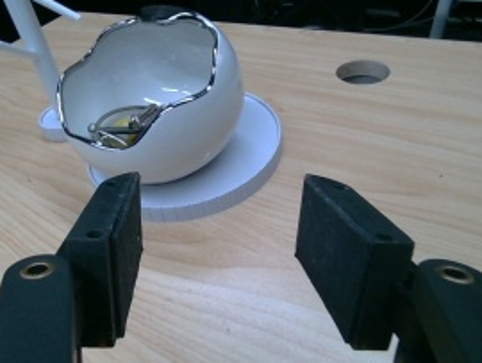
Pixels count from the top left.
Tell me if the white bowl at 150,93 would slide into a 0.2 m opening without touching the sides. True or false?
true

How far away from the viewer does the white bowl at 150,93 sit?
The camera is 34.1 cm from the white bowl at 150,93.

